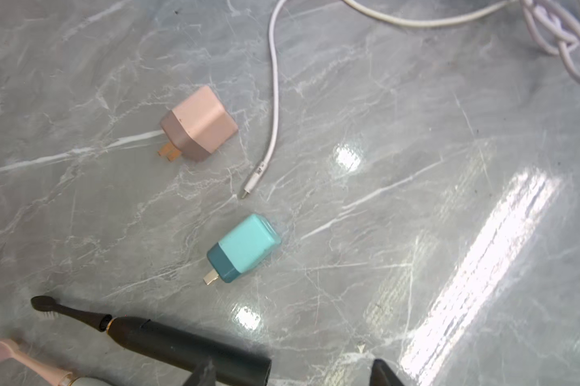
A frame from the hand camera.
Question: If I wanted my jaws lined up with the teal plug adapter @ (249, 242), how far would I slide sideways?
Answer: 30 mm left, roughly.

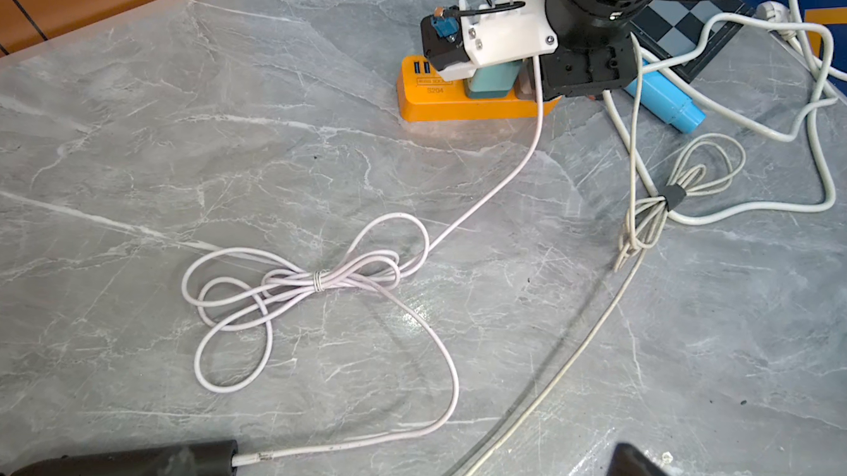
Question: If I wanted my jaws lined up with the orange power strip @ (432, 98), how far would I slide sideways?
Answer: 26 mm right, roughly.

